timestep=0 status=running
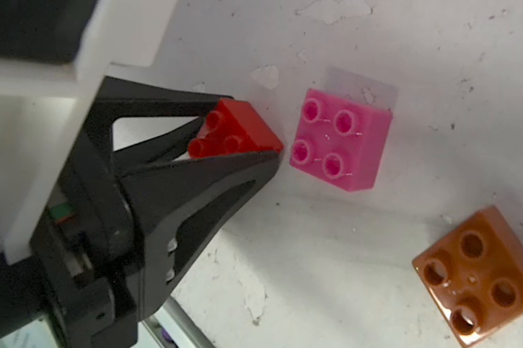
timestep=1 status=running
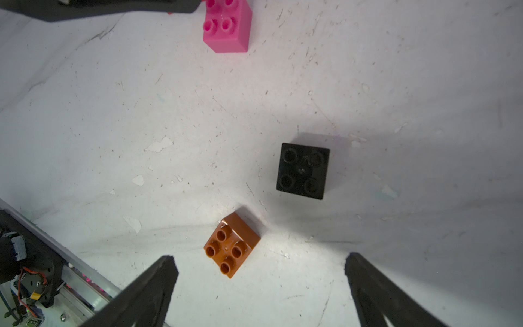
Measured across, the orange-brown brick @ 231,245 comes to 3 cm.
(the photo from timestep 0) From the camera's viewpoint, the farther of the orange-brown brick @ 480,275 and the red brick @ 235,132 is the red brick.
